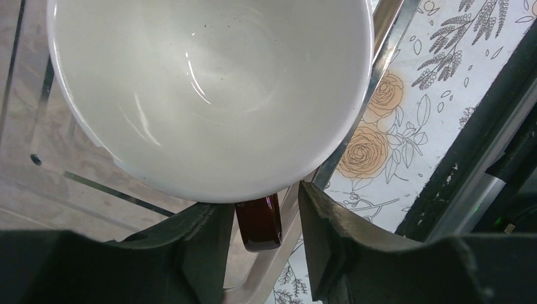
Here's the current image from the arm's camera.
Question: Is the mug near (x=209, y=95) on the gripper's right or left side?
Answer: I'm going with left.

Question: Along the gripper's pointing direction, would the mug near (x=209, y=95) lie beyond a 0.055 m advance?
Answer: No

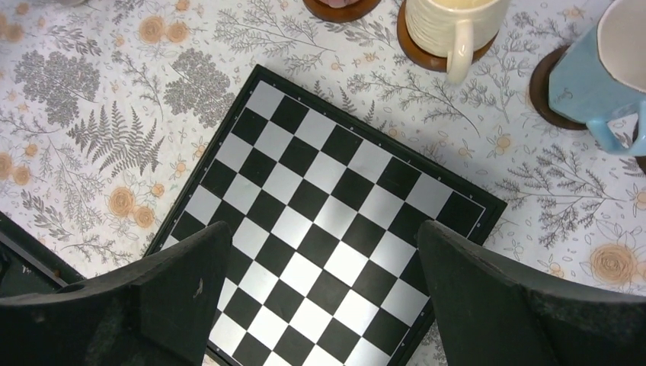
Question: Is the light blue cup near (x=590, y=69) on the gripper's right or left side?
Answer: I'm going with right.

Question: Along the gripper's pointing direction, would the light blue cup near (x=590, y=69) lie beyond a 0.3 m advance?
Answer: No

